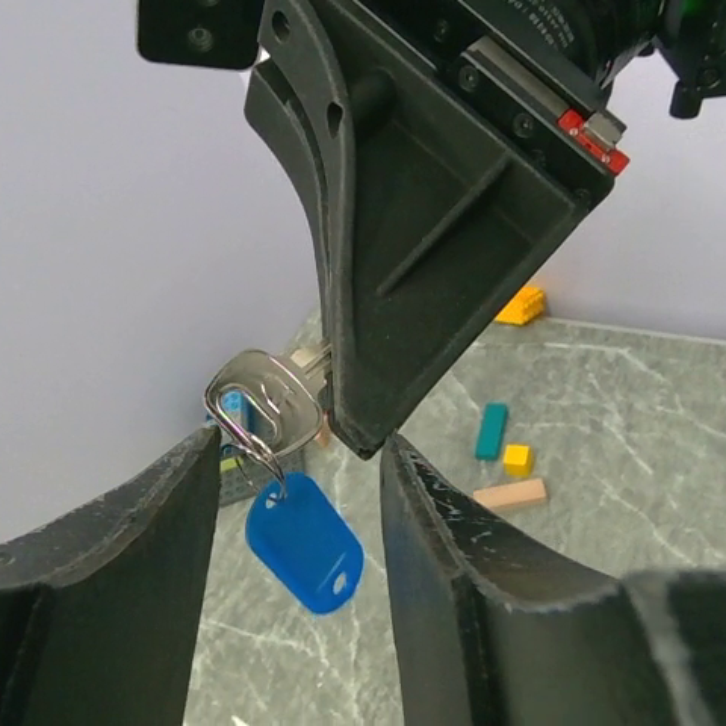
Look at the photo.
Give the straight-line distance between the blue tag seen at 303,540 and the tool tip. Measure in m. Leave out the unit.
0.025
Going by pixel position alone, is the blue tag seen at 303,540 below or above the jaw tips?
below
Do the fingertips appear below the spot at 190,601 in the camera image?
no
